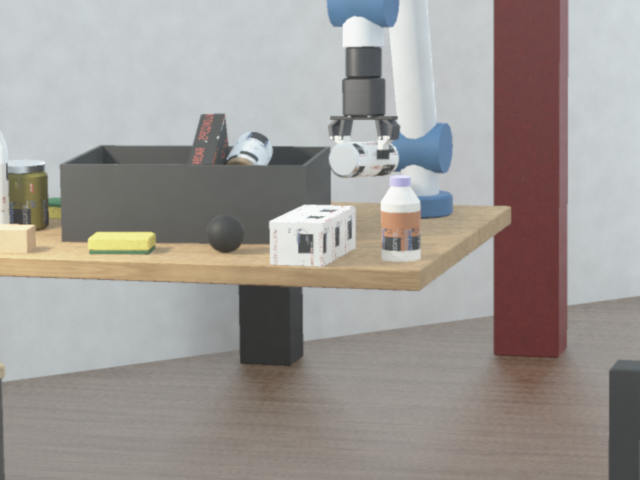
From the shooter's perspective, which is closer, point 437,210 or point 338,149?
point 338,149

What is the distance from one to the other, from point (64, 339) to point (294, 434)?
1.03 meters

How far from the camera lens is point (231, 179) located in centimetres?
370.9

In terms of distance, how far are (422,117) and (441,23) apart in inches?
143.50

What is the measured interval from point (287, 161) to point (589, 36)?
406.9cm

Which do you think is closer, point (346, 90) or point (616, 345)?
point (346, 90)

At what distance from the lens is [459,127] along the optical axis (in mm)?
7640

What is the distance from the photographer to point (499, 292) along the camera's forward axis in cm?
713.3

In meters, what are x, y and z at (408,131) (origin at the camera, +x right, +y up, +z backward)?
(0.143, 0.175, -3.959)

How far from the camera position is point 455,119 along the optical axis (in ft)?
25.03

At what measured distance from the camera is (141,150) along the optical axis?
13.068 ft

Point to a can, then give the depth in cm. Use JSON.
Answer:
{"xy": [361, 160], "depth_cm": 366.6}

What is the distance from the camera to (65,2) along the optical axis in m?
6.84

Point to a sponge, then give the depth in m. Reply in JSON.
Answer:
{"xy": [122, 243], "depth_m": 3.630}

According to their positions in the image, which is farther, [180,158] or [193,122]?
[193,122]

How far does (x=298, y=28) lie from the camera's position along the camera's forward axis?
7.27 m

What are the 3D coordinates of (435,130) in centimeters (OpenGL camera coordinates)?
(18.6, 17.6, -395.7)

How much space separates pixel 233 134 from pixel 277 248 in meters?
3.70

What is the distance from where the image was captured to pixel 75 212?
375.2 centimetres
